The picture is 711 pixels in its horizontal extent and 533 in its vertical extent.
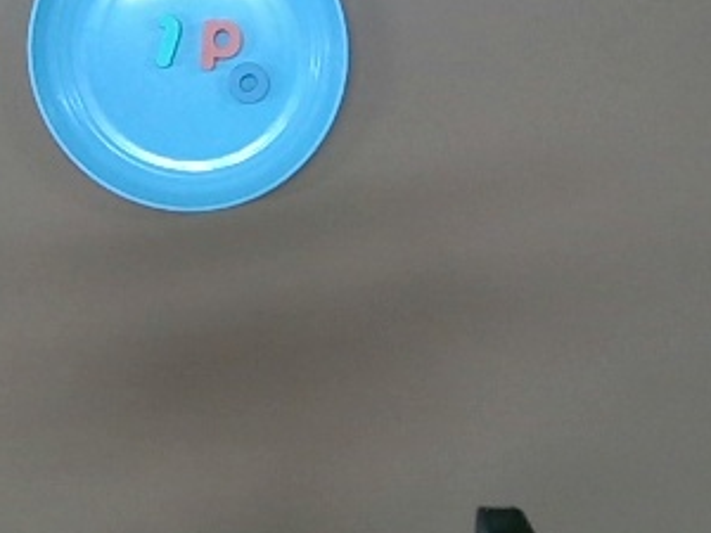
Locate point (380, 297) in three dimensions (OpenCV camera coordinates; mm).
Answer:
(16, 20, 633)

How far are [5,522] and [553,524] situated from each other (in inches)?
15.47

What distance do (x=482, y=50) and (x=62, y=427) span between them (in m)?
0.38

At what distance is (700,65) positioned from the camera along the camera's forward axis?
60.9cm

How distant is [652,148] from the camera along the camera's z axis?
622mm

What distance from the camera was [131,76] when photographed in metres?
0.57

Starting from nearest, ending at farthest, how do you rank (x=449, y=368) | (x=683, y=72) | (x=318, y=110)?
(x=318, y=110) → (x=683, y=72) → (x=449, y=368)

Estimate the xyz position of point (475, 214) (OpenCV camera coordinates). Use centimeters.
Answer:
(7.9, -3.6, 62.3)

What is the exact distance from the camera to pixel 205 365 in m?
0.63

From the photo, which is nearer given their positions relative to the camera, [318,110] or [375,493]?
[318,110]

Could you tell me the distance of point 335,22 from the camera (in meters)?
0.56

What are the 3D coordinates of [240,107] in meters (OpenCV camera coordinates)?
(-0.074, -0.102, 0.580)

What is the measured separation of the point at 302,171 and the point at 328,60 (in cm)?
7.8

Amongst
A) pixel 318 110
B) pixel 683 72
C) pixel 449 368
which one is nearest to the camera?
pixel 318 110

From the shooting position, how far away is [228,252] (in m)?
0.61

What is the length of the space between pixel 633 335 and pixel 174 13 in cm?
38.0

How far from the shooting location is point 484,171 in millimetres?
615

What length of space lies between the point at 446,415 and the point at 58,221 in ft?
0.98

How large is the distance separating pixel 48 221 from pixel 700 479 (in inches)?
19.42

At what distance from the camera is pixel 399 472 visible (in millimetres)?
671

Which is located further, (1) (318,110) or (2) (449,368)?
(2) (449,368)

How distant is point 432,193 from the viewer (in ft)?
2.02
